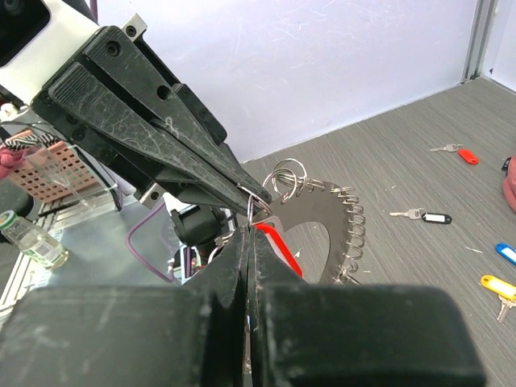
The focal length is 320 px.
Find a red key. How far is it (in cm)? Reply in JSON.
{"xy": [464, 153], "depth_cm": 64.7}
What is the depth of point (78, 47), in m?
0.17
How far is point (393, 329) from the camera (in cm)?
3.2
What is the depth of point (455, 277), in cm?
49.2
